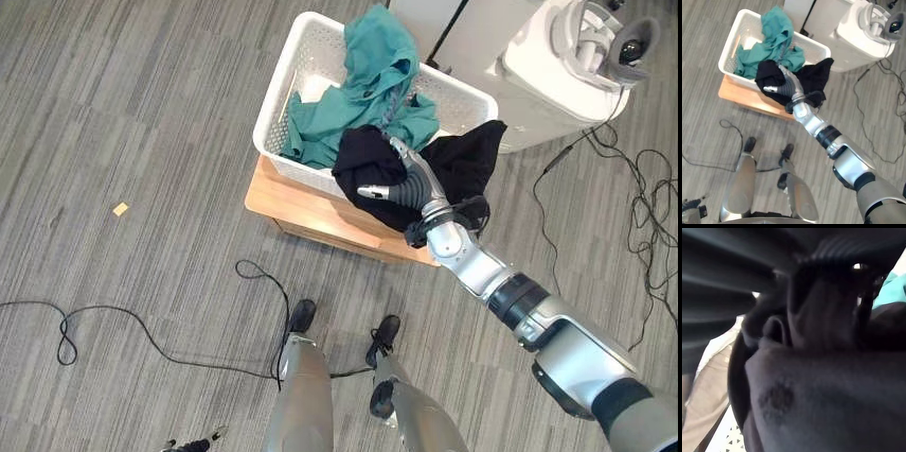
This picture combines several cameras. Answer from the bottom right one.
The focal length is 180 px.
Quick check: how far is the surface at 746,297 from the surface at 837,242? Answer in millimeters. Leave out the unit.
38
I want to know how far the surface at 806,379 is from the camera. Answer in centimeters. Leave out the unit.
6.0
